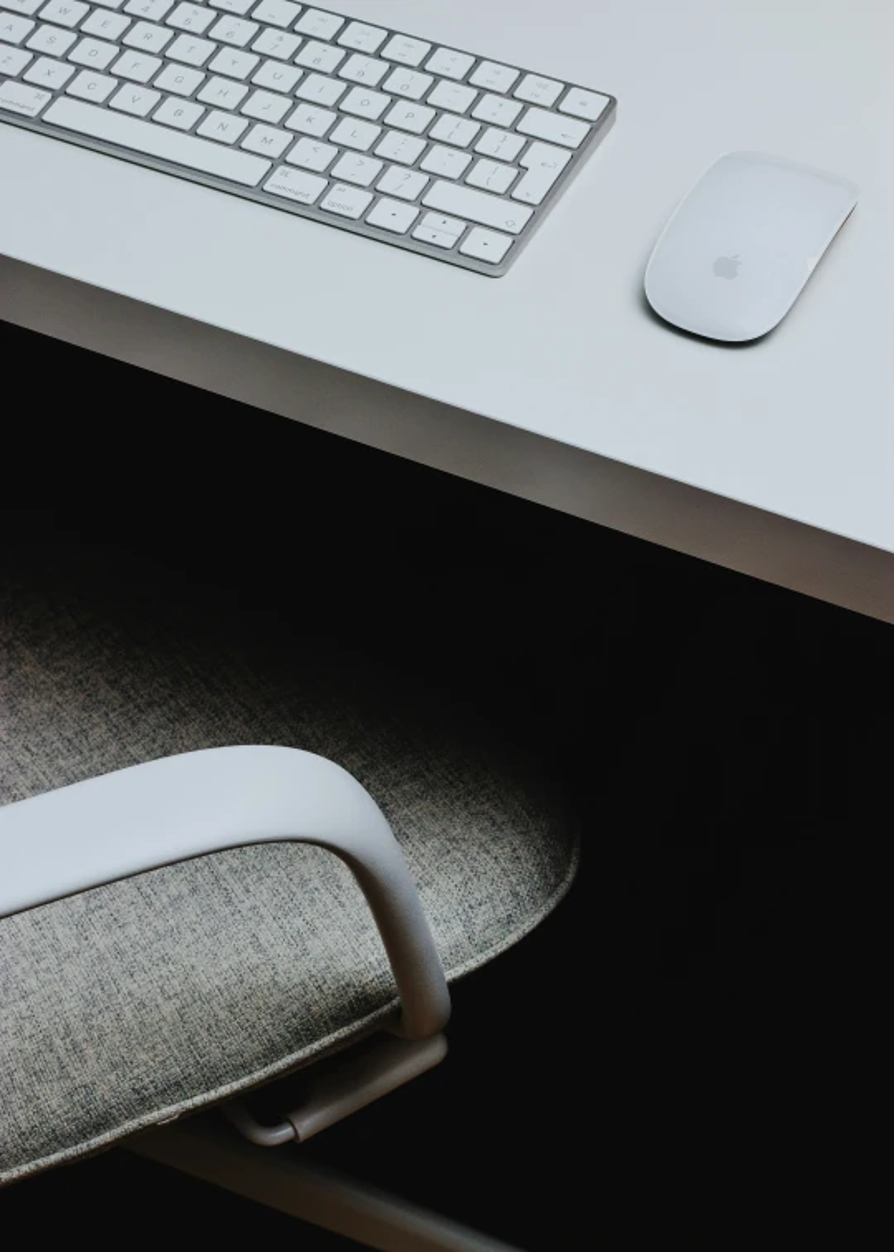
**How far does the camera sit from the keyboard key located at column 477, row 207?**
I'd say 84.9 centimeters.

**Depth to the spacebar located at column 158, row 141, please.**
About 87.3 centimeters.

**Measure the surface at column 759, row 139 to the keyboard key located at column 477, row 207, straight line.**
I get 13.3 centimeters.

